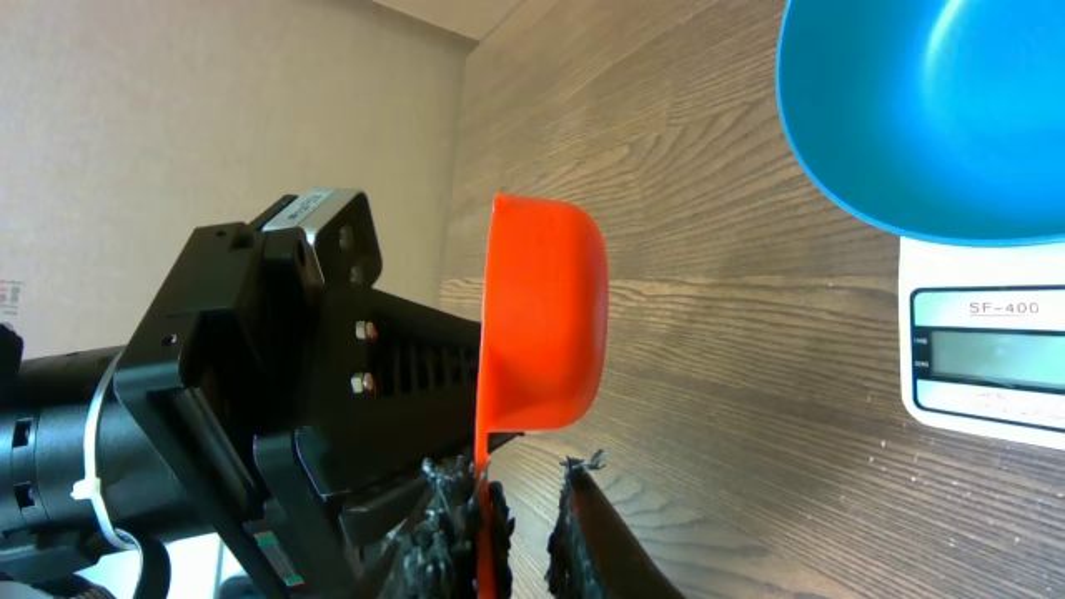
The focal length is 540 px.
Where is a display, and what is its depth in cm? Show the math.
Location: (1004, 358)
Edges: (997, 382), (1000, 333)
Apparent span = sqrt((1000 - 997)^2 + (382 - 333)^2) = 49 px
True span ≈ 2.0 cm
Distance from the camera = focal length * true span / apparent span = 540 * 2.0 / 49 = 22.0 cm
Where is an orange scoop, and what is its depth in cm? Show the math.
Location: (544, 272)
Edges: (537, 430), (552, 201)
Apparent span = sqrt((552 - 537)^2 + (430 - 201)^2) = 229 px
True span ≈ 5.6 cm
Distance from the camera = focal length * true span / apparent span = 540 * 5.6 / 229 = 13.2 cm
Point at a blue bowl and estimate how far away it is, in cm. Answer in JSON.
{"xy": [922, 80], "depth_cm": 22.6}
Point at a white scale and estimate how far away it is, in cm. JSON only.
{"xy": [982, 308], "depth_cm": 22.2}
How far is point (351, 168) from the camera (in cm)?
79.8
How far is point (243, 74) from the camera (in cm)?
71.0
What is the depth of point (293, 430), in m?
0.120
